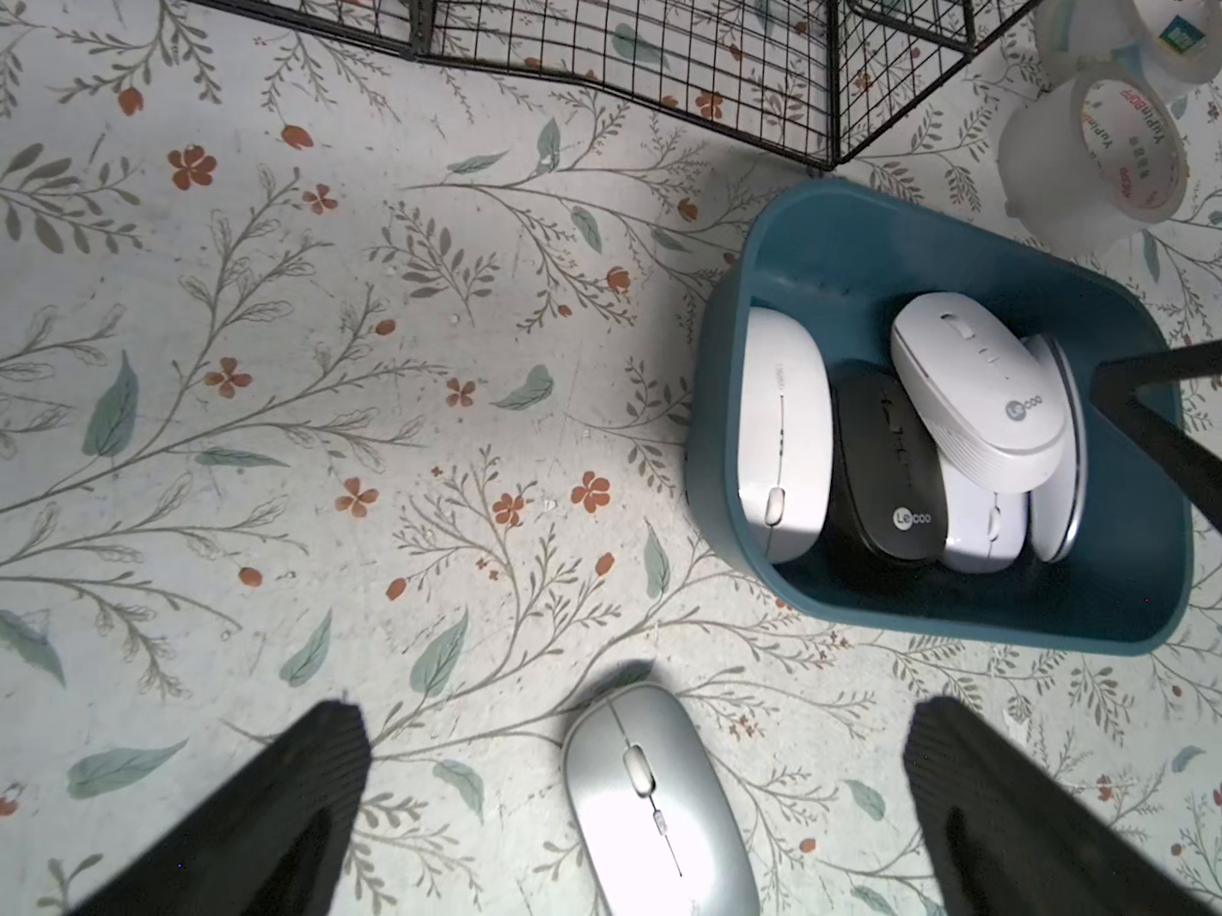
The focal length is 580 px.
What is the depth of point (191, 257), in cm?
21.8
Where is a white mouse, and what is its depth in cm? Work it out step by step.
Position in the image: (987, 402)
Edges: (932, 436), (1022, 346)
Apparent size = √((1022 - 932)² + (436 - 346)²) = 127 px
Physical size ≈ 5.9 cm
Depth = focal length · physical size / apparent size = 580 · 5.9 / 127 = 26.9 cm
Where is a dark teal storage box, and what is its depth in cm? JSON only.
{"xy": [845, 252], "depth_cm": 27.4}
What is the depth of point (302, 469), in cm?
21.8
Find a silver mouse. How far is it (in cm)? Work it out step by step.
Position in the image: (644, 789)
Edges: (583, 839), (722, 790)
Apparent size = √((722 - 583)² + (839 - 790)²) = 147 px
Physical size ≈ 5.5 cm
Depth = focal length · physical size / apparent size = 580 · 5.5 / 147 = 21.7 cm
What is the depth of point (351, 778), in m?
0.092
